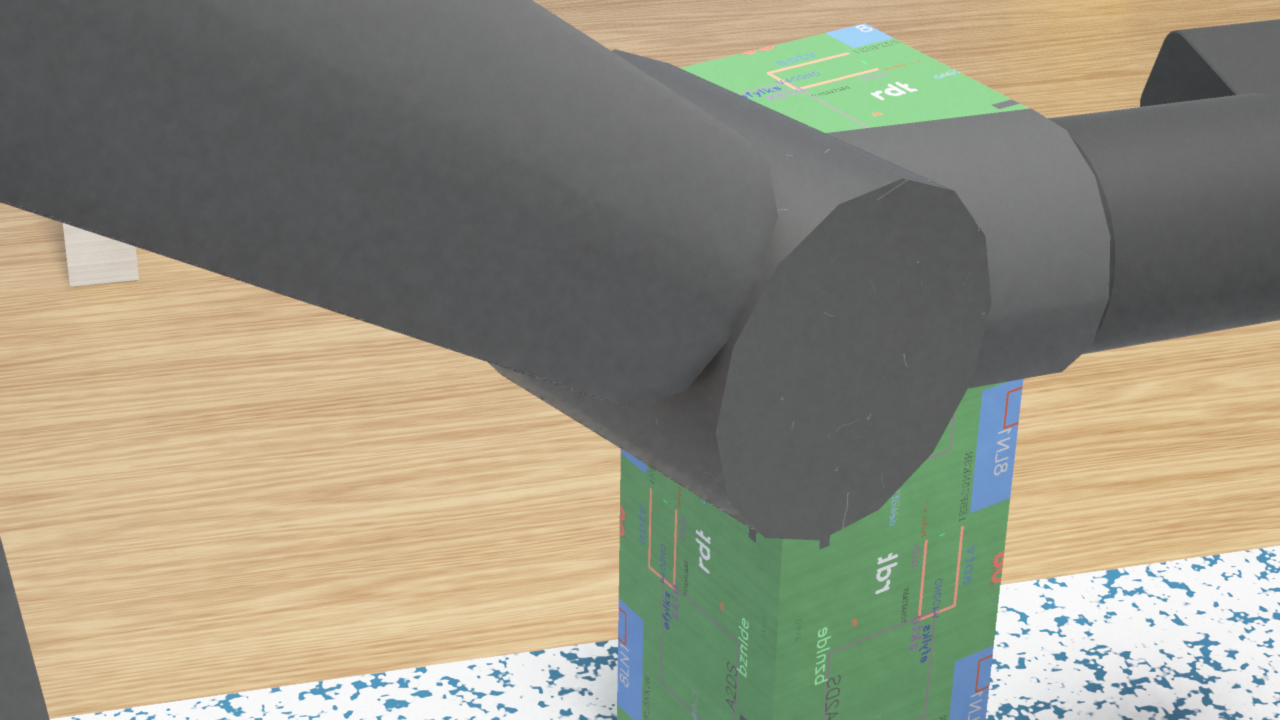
Point (1006, 610) further away than point (494, 335)? Answer yes or no. Answer: Yes
For point (572, 569) and point (112, 330), whose distance to the camera is larger? Answer: Point (112, 330)
What's the depth to point (860, 609)? Answer: 57 cm
